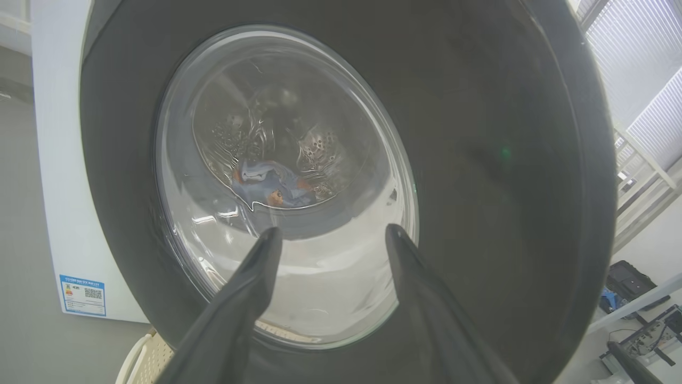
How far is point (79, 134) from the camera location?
0.292 m

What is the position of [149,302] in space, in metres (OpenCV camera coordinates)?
(-0.238, 0.145, 0.313)

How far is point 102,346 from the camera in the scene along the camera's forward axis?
44.8cm

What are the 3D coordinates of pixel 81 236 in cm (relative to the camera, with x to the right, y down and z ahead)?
(-38.5, 7.4, 36.6)

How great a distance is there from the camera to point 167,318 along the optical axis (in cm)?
30.7

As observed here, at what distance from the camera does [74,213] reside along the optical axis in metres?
0.344

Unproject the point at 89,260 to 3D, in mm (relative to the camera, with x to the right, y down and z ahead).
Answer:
(-399, 118, 392)

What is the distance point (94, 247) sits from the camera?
0.381 m

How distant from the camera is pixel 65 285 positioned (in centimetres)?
41.2

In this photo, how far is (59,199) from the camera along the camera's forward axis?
12.99 inches

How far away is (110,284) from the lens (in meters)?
0.427

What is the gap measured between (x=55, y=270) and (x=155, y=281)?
250 mm

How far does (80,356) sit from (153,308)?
291 mm

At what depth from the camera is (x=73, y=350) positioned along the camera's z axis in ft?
1.388
